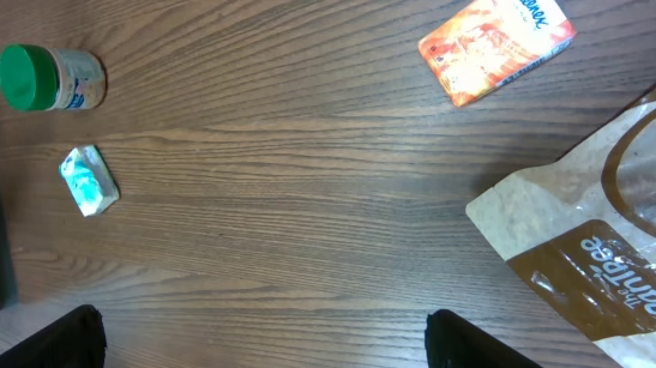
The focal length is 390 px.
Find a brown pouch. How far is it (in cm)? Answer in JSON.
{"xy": [567, 218], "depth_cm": 22.2}
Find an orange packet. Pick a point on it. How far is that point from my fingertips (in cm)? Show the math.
Where the fingertips would meet: pixel (273, 328), depth ≈ 9.5 cm
Orange packet: pixel (511, 30), depth ≈ 23.3 cm
Ahead = object depth - fingertip depth = 23.3 - 9.5 = 13.8 cm
Right of the fingertips ≈ 14.4 cm
Down from the fingertips ≈ -12.9 cm
Total distance = √(ahead² + right² + down²) = √(13.8² + 14.4² + (-12.9)²) = 23.8 cm
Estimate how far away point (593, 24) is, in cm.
23.7
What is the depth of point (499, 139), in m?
0.272
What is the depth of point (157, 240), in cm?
46.0
